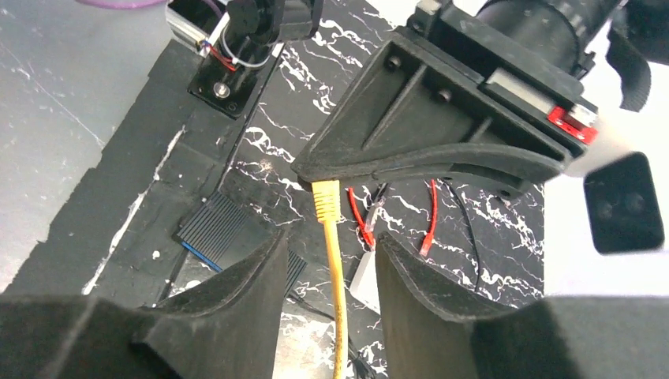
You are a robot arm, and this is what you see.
the switch at x=229, y=234 or the ribbed black mount at x=403, y=110 nearer camera: ribbed black mount
deeper object, the surface at x=132, y=291 vs the surface at x=526, y=94: surface at x=132, y=291
the surface at x=244, y=98 vs the surface at x=490, y=209 nearer: surface at x=244, y=98
range delta the surface at x=397, y=29 minus the surface at x=583, y=106 (inches): 1
the surface at x=392, y=208 camera range (inches): 22
Distance (the surface at x=526, y=94, the ribbed black mount at x=403, y=110) (inches): 2
true distance the switch at x=229, y=234 to the surface at x=490, y=209 (inches): 21
straight-line distance the surface at x=132, y=291 to the surface at x=244, y=98 (inches): 10
